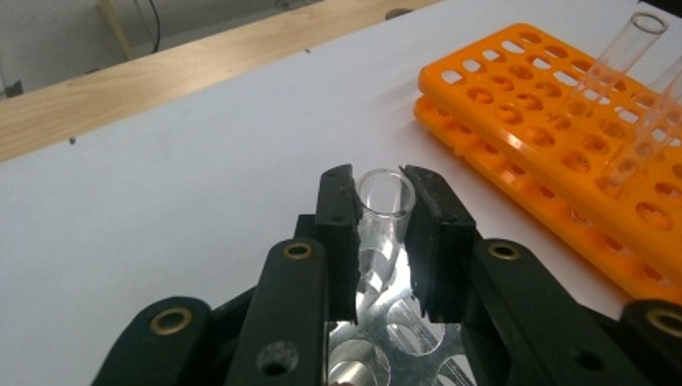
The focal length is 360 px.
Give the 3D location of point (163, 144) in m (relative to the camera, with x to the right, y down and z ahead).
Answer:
(-0.126, -0.035, 0.253)

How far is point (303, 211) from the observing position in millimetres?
226

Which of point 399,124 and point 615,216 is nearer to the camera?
point 615,216

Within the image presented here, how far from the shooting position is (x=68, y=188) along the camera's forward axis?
0.746ft

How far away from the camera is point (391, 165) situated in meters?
0.252

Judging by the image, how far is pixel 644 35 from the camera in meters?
0.158

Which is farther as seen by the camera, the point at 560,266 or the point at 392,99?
the point at 392,99

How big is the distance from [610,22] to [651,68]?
0.085 metres

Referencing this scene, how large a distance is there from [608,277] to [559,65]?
0.147 meters

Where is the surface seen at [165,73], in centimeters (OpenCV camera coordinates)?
(-16.3, -11.1, 33.0)

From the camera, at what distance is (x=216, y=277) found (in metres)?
0.197

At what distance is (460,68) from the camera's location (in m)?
0.243

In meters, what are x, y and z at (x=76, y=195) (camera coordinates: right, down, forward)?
(-0.167, 0.002, 0.224)

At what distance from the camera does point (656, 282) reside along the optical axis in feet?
0.612

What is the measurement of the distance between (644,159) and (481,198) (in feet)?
0.293

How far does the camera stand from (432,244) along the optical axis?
0.264ft

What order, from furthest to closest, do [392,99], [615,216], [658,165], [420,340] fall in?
[392,99]
[658,165]
[615,216]
[420,340]

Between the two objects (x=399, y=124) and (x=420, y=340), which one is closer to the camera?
(x=420, y=340)

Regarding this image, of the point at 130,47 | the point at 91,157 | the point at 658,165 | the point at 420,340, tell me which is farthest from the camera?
the point at 130,47

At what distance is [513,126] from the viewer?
0.211m

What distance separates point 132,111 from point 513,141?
0.959 feet

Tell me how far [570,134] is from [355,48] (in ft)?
0.665

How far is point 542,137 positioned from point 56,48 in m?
1.850
